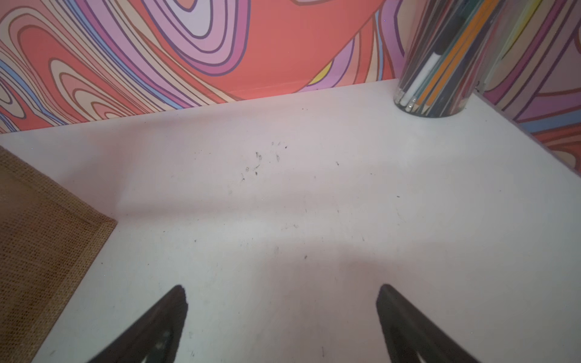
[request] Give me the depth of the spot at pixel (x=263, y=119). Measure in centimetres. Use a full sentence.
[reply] The range from the camera to the spot at pixel (x=263, y=119) is 32.7 cm.
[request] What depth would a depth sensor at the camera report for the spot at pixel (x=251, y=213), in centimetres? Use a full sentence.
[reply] The distance from the camera to the spot at pixel (x=251, y=213) comes out to 20.9 cm.
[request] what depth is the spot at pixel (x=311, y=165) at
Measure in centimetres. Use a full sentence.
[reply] Measured from the camera, the spot at pixel (x=311, y=165) is 24.5 cm away.
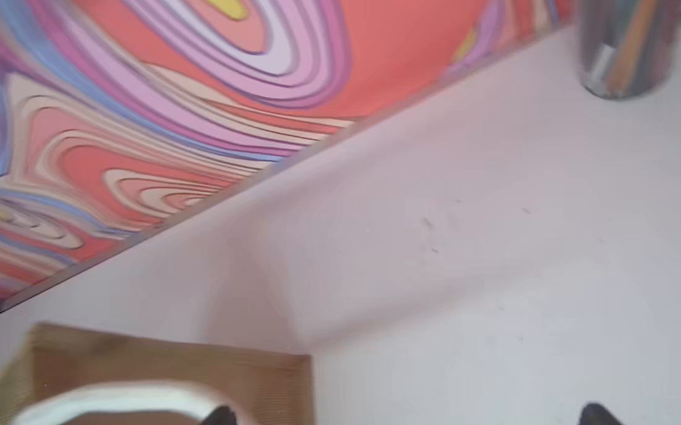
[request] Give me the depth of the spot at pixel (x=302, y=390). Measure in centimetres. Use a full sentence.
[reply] The range from the camera to the spot at pixel (x=302, y=390) is 43.0 cm.
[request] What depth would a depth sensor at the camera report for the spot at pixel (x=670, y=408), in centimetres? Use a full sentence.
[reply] The distance from the camera to the spot at pixel (x=670, y=408) comes out to 26.7 cm.
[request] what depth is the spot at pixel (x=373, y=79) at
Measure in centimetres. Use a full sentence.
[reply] Measured from the camera, the spot at pixel (x=373, y=79) is 51.7 cm away.
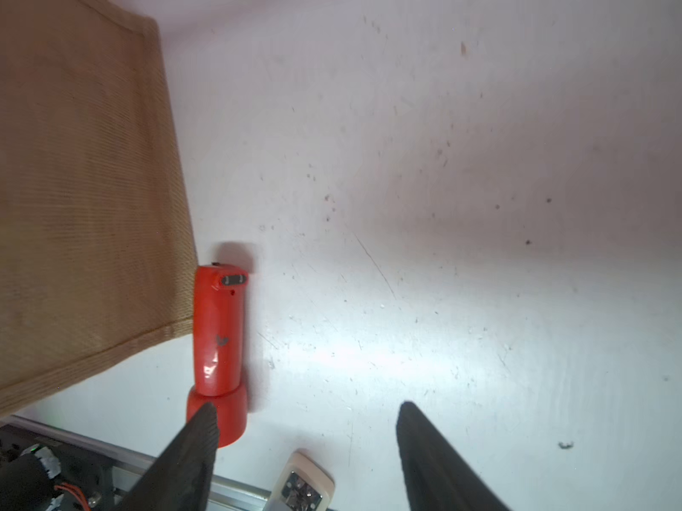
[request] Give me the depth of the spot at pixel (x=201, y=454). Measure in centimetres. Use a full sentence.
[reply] The range from the camera to the spot at pixel (x=201, y=454) is 7.4 cm.
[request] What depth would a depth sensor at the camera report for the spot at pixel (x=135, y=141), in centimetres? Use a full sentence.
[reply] The distance from the camera to the spot at pixel (x=135, y=141) comes out to 20.2 cm.
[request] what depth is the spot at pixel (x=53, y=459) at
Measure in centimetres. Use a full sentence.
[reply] Measured from the camera, the spot at pixel (x=53, y=459) is 27.8 cm away.
